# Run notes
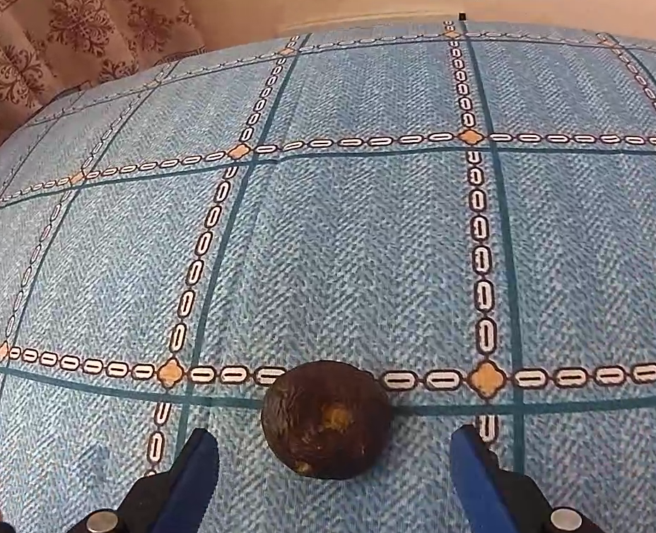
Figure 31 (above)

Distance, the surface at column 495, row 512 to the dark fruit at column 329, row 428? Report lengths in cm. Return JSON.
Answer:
{"answer_cm": 6.0}
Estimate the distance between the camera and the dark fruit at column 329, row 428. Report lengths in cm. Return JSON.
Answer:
{"answer_cm": 12.5}
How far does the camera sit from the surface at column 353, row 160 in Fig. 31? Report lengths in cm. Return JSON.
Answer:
{"answer_cm": 21.7}
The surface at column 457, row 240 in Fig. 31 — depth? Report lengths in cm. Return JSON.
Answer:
{"answer_cm": 17.4}
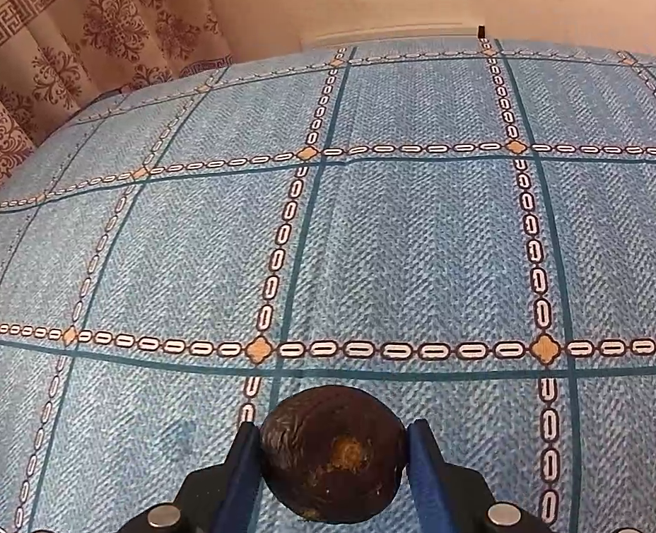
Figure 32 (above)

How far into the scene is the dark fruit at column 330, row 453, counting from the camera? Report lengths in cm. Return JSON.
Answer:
{"answer_cm": 10.3}
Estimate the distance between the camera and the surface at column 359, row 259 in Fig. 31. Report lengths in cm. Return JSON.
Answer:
{"answer_cm": 18.1}
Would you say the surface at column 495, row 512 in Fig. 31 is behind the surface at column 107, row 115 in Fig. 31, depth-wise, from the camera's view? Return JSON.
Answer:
{"answer": false}
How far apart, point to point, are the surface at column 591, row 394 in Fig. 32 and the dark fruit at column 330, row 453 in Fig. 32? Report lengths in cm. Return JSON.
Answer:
{"answer_cm": 11.4}
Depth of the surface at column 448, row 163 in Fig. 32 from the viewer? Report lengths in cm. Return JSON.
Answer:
{"answer_cm": 23.8}
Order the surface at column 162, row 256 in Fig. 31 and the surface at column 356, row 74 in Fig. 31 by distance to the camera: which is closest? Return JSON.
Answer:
{"answer": "surface at column 162, row 256 in Fig. 31"}
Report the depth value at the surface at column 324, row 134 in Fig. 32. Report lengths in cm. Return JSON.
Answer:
{"answer_cm": 27.5}
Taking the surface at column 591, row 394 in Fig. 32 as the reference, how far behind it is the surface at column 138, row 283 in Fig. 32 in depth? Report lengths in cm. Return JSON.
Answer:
{"answer_cm": 8.8}
